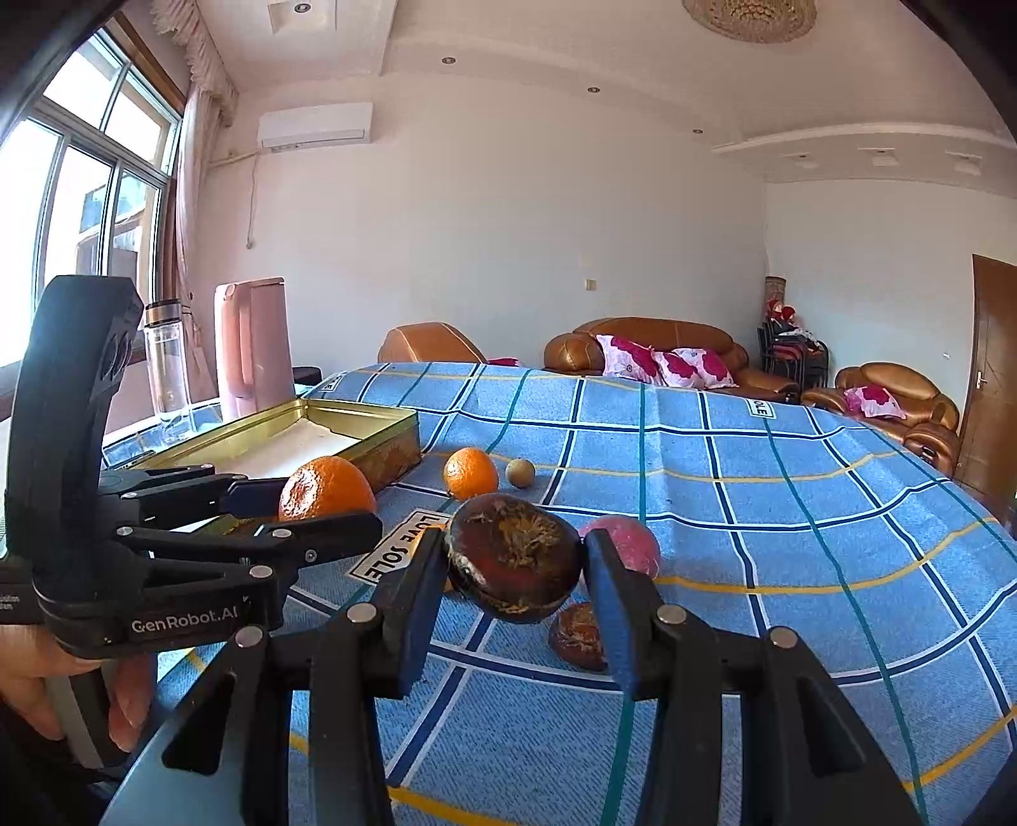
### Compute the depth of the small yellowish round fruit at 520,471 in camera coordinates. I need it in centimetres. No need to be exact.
Depth: 34 centimetres.

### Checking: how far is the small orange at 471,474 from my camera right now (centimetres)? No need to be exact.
About 30 centimetres.

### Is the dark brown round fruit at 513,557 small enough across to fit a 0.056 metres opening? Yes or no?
Yes.

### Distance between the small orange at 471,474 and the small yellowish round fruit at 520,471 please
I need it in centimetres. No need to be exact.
I'd say 6 centimetres.

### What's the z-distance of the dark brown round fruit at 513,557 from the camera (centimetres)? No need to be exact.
10 centimetres from the camera.

